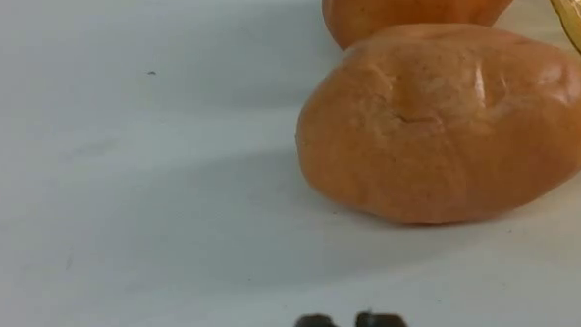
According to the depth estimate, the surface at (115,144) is 13.2 in from the camera.
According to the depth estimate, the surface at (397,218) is 11.1 in from the camera.
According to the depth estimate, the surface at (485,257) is 11.1 in from the camera.
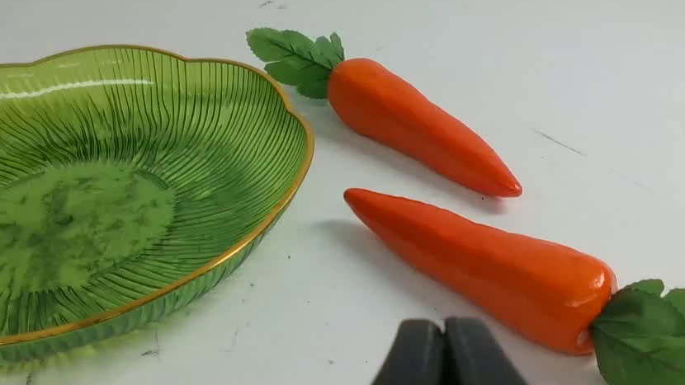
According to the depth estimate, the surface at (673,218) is 15.0 in from the camera.
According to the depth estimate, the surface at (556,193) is 15.8 in from the camera.
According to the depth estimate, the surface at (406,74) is 20.7 in from the camera.
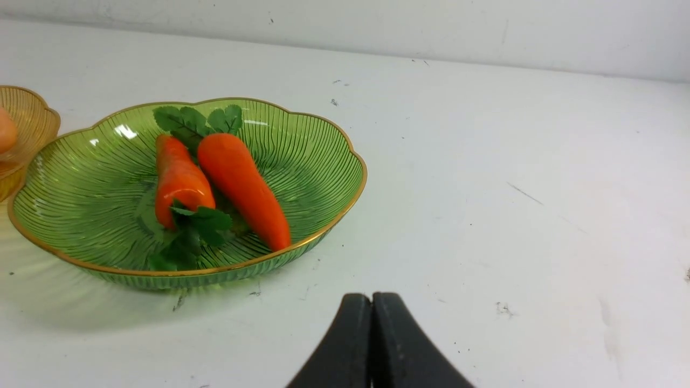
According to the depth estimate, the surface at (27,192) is 13.2 in from the camera.
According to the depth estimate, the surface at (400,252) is 14.4 in from the camera.
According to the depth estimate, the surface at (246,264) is 11.3 in from the camera.
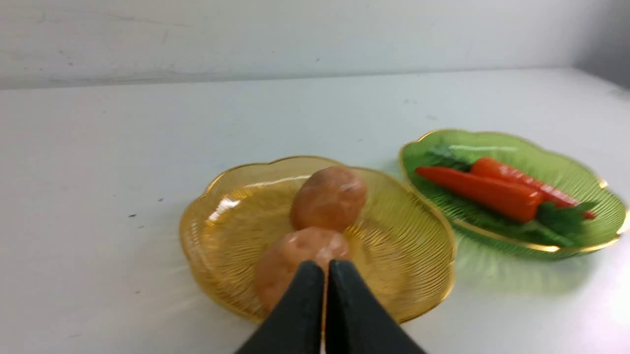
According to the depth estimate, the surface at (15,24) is 23.8 in from the camera.
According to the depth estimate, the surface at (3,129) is 21.3 in from the camera.
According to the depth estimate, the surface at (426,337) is 14.7 in from the camera.
